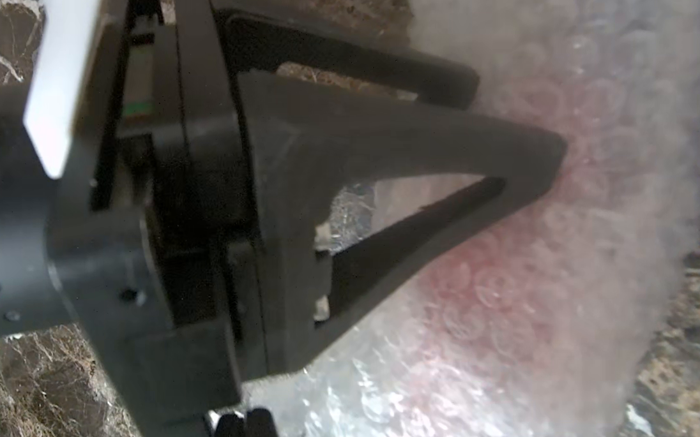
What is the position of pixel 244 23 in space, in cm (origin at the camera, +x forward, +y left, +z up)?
(10.1, 2.6, 4.5)

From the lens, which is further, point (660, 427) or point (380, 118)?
point (660, 427)

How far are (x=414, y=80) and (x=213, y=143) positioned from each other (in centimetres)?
7.6

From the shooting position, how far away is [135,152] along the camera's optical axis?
0.204 ft

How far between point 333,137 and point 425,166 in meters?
0.03

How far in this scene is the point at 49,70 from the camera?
0.181 ft

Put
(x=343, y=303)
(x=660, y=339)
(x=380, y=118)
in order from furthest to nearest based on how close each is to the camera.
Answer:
(x=660, y=339)
(x=343, y=303)
(x=380, y=118)

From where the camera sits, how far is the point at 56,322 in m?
0.08

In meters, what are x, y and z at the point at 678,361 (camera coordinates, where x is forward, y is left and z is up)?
(0.160, -0.095, -0.039)

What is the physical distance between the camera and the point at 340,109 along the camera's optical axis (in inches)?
2.96

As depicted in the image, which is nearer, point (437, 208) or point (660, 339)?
point (437, 208)

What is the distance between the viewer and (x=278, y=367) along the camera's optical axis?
98 mm

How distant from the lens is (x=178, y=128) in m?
0.06

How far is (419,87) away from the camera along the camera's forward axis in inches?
5.01

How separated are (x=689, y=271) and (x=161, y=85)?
0.16 m

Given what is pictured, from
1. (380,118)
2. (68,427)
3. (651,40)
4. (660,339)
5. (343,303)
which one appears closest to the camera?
(380,118)

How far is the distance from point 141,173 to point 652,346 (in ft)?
0.53

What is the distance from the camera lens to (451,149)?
9.3cm

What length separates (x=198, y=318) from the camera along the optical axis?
0.06 metres

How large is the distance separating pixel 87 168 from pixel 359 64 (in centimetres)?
8.0

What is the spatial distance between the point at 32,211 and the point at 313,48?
76mm

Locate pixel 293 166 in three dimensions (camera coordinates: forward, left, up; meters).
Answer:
(0.066, 0.009, 0.008)

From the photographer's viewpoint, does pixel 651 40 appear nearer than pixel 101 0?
No
